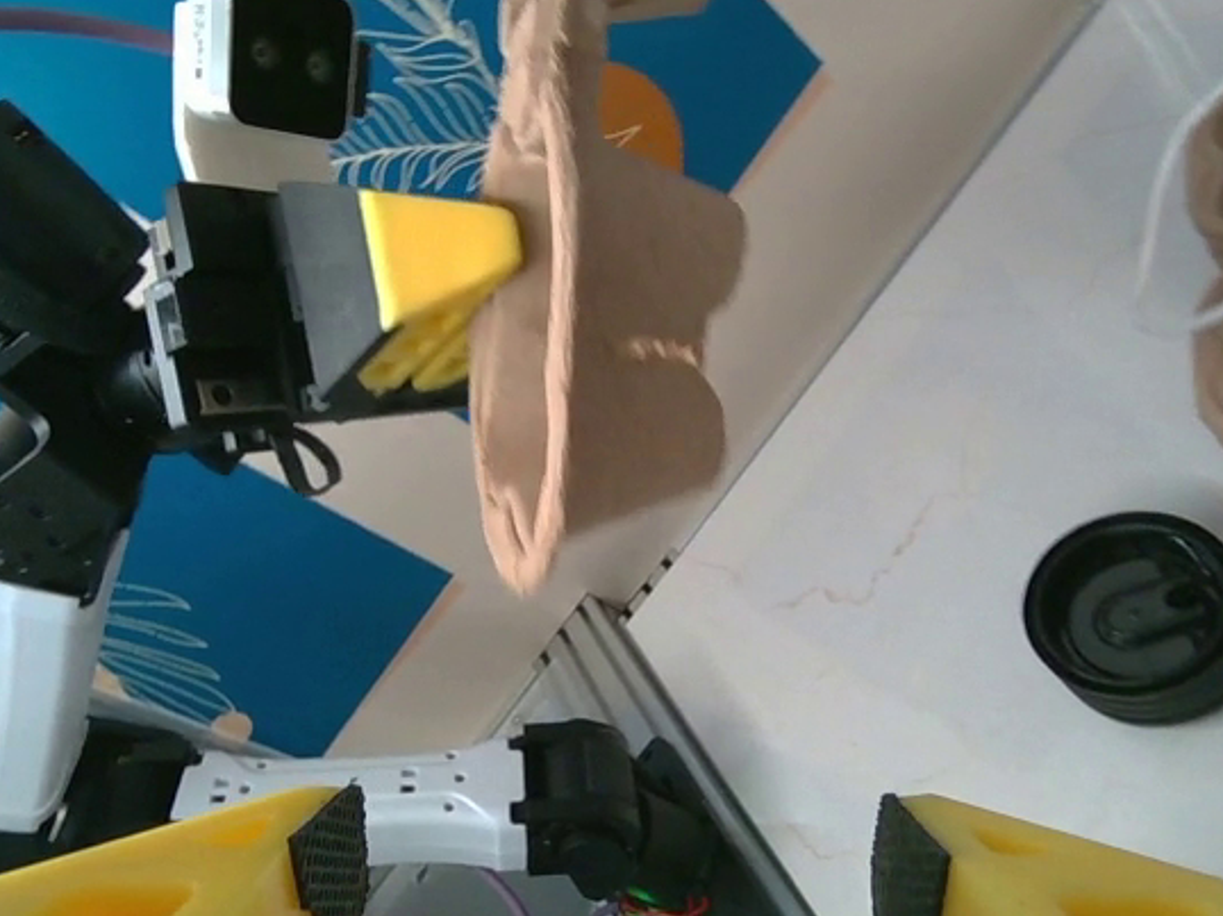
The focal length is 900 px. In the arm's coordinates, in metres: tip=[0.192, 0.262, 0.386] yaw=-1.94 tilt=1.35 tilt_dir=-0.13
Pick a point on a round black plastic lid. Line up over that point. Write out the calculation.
Round black plastic lid: pixel (1144, 614)
Going straight down, the gripper lands: below the picture
Offset right in the picture ≈ -0.003 m
Offset up in the picture ≈ 0.211 m
Picture right, in the arm's axes = (cos(yaw), sin(yaw)) = (cos(-1.94), sin(-1.94)) = (-0.361, -0.933)
Picture up, in the arm's axes = (-sin(yaw), cos(yaw)) = (0.933, -0.361)
Move = offset right × picture right + offset up × picture up = -0.003 × (-0.361, -0.933) + 0.211 × (0.933, -0.361) = (0.198, -0.073) m
Target = tip + move = (0.192, 0.262) + (0.198, -0.073) = (0.390, 0.189) m
Length of the move = √(0.198² + (-0.073)²) = 0.211 m
Lined up before the move (within 0.02 m)? 0.211 ≥ 0.02, so no
